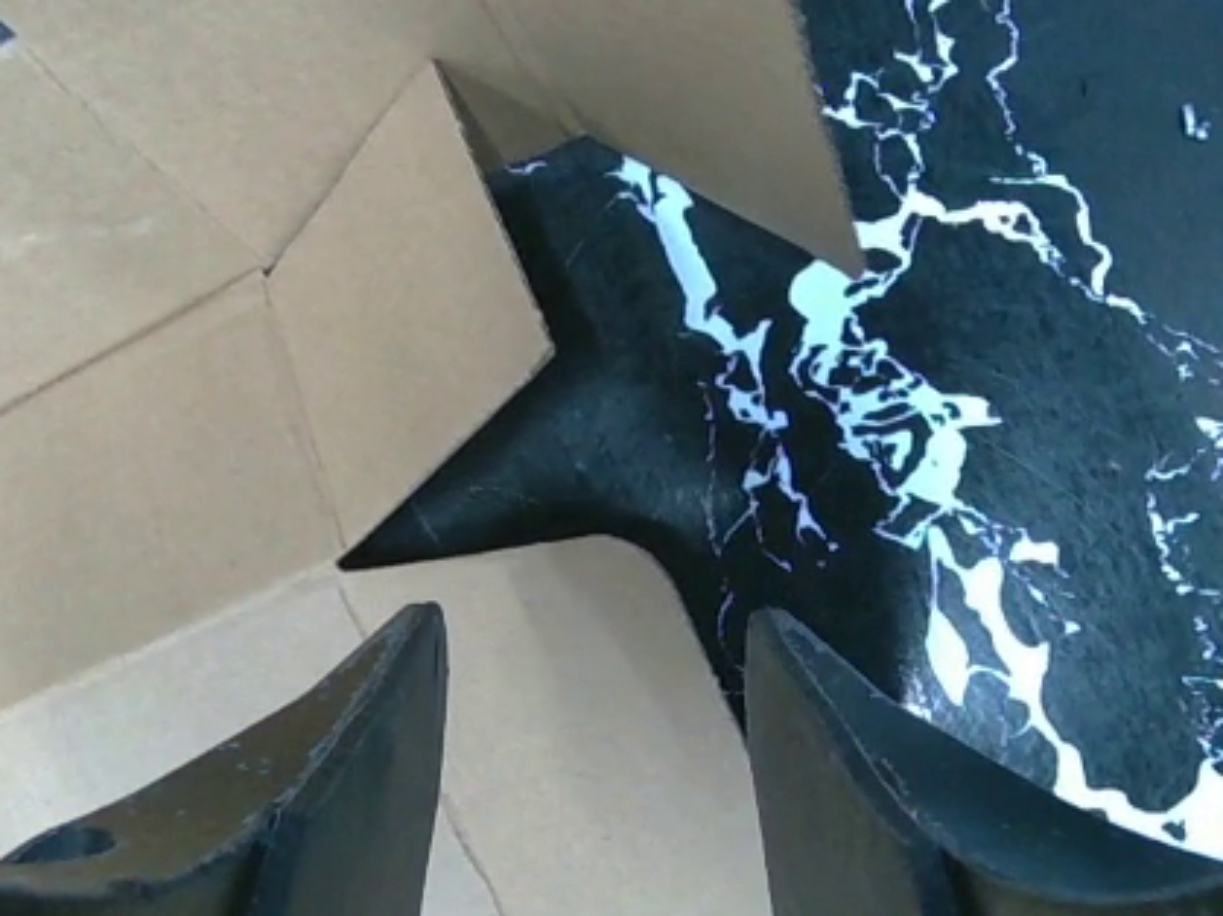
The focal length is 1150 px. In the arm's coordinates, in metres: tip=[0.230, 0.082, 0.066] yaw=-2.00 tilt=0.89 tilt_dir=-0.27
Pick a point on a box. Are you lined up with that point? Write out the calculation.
Box: pixel (91, 281)
Spot straight below the gripper: (656, 600)
Error right in the image: about -0.094 m
Error up in the image: about 0.056 m
Image right, in the arm's axes = (cos(yaw), sin(yaw)) = (cos(-2.00), sin(-2.00)) = (-0.416, -0.909)
Image up, in the arm's axes = (-sin(yaw), cos(yaw)) = (0.909, -0.416)
Move = error right * image right + error up * image up = -0.094 * (-0.416, -0.909) + 0.056 * (0.909, -0.416) = (0.090, 0.062) m
Goal = tip + move = (0.230, 0.082) + (0.090, 0.062) = (0.320, 0.144) m
Distance to move = sqrt(0.090^2 + 0.062^2) = 0.109 m
Lined up (within 0.02 m)? 0.109 >= 0.02, so no
